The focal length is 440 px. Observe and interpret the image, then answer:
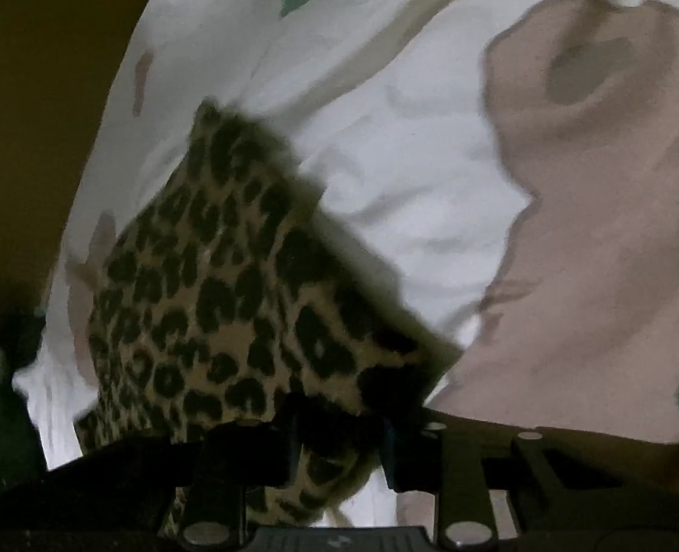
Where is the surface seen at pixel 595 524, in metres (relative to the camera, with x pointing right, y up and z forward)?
(0.037, -0.035, 0.050)

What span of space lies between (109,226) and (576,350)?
1.282 ft

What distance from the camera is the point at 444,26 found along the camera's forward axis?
5.58 inches

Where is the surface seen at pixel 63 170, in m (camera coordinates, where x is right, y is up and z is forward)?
(-0.392, 0.156, 0.547)

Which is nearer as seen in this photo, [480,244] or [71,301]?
[480,244]

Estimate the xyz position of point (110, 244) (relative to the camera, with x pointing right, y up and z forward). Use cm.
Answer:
(-20.7, 3.1, 37.3)

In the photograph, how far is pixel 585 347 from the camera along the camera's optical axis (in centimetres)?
11.1

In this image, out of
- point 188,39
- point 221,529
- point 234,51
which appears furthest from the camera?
point 188,39

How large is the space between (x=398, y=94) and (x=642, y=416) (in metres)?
0.133

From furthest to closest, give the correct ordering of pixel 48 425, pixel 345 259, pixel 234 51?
pixel 48 425, pixel 234 51, pixel 345 259

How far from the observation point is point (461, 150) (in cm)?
14.0

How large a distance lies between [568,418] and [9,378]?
81.7 centimetres

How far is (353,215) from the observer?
0.167 m

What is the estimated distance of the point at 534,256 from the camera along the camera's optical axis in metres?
0.124

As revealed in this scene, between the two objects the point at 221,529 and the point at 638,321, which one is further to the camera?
the point at 638,321

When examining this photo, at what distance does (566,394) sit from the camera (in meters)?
0.112

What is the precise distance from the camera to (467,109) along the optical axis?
0.138 m

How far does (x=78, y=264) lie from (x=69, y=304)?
0.054 metres

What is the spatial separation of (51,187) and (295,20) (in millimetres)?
531

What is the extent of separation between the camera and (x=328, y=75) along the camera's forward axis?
0.183 m

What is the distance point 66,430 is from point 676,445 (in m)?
0.604

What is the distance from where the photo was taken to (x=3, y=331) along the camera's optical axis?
27.97 inches

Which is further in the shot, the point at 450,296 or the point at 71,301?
the point at 71,301
